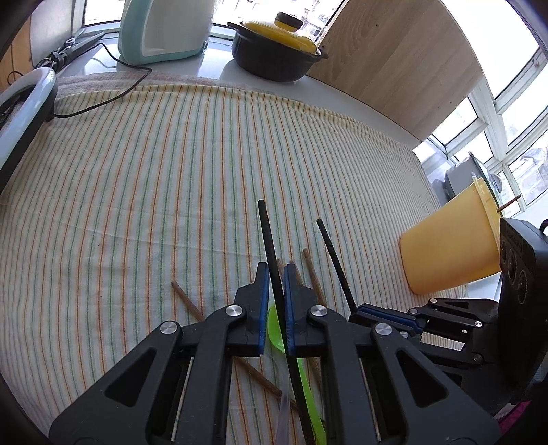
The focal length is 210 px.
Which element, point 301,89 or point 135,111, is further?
point 301,89

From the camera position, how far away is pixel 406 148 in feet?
1.391

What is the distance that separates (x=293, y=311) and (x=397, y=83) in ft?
2.009

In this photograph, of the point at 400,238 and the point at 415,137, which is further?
the point at 415,137

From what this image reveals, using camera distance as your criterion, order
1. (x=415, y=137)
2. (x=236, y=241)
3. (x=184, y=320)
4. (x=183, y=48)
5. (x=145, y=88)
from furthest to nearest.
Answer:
1. (x=415, y=137)
2. (x=183, y=48)
3. (x=145, y=88)
4. (x=236, y=241)
5. (x=184, y=320)

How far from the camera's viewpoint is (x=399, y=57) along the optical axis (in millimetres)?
341

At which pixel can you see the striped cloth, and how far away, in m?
(171, 191), 0.152 m

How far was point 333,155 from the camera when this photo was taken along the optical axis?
0.868 ft

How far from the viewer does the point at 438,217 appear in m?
0.192

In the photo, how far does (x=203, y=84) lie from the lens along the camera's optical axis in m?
0.230

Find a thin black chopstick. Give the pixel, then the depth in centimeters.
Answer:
(269,236), 13.9 centimeters

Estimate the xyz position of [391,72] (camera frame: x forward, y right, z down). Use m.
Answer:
(0.384, 0.298, -0.369)

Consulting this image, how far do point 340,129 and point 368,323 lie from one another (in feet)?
0.939

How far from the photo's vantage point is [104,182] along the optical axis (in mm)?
127

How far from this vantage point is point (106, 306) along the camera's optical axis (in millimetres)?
95

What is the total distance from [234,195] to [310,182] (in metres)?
0.087

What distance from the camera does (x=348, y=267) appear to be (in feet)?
0.628

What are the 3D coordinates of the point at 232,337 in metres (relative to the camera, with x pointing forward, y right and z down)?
(0.067, -0.015, 0.044)

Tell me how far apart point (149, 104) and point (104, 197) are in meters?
0.121
